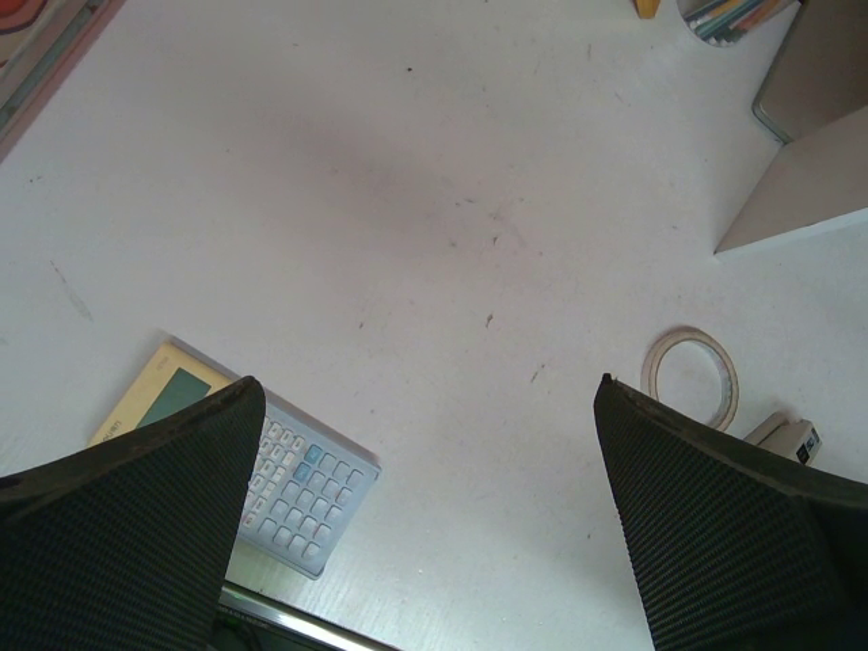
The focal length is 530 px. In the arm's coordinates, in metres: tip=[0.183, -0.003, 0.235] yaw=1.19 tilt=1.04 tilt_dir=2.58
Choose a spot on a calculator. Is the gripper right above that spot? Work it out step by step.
Calculator: pixel (312, 478)
Spot straight below the gripper: (331, 393)
Gap right in the picture ≈ -0.011 m
Gap up in the picture ≈ -0.055 m
Picture right, in the arm's axes = (cos(yaw), sin(yaw)) = (cos(1.19), sin(1.19)) = (0.372, 0.928)
Picture up, in the arm's axes = (-sin(yaw), cos(yaw)) = (-0.928, 0.372)
Move = gap right · picture right + gap up · picture up = -0.011 · (0.372, 0.928) + (-0.055) · (-0.928, 0.372) = (0.047, -0.031) m
New position = tip + move = (0.183, -0.003) + (0.047, -0.031) = (0.230, -0.034) m
Length of the move = √(0.047² + (-0.031)²) = 0.056 m
Lined up (within 0.02 m)? 0.056 ≥ 0.02, so no
